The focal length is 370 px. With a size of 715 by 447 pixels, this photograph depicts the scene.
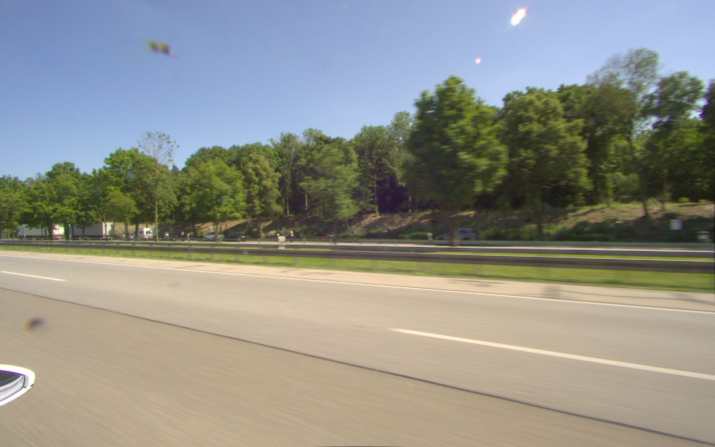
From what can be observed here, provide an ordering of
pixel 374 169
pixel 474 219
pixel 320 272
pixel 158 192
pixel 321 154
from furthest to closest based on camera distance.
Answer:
pixel 374 169, pixel 474 219, pixel 158 192, pixel 321 154, pixel 320 272

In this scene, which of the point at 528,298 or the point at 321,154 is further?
the point at 321,154

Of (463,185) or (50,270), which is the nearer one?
(50,270)

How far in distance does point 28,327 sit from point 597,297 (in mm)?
10914

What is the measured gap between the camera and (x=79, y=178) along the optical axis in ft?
184

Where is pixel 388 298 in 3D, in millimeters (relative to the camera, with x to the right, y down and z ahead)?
(689, 1468, 8163)

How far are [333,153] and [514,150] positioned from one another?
20.9 metres

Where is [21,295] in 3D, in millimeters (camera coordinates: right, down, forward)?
(-7934, 1483, 8614)

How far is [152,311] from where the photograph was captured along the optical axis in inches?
268

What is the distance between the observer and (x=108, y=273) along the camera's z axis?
43.4ft

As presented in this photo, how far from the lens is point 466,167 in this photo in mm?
21497

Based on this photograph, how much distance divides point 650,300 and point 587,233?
121 ft

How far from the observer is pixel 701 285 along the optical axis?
10902 mm

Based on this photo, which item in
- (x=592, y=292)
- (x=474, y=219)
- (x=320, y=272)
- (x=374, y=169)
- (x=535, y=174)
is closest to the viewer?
(x=592, y=292)

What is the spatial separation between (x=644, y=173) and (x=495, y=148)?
26.5 meters

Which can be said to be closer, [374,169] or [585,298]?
[585,298]

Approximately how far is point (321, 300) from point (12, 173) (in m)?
90.5

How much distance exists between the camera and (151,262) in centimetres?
1817

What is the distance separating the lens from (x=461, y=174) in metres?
21.5

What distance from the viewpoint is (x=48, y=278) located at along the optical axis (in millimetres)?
11711

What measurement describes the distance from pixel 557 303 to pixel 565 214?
142 ft

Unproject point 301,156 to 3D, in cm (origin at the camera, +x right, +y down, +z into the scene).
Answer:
(-1149, -1432, 7374)

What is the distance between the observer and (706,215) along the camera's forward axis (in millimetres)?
36012
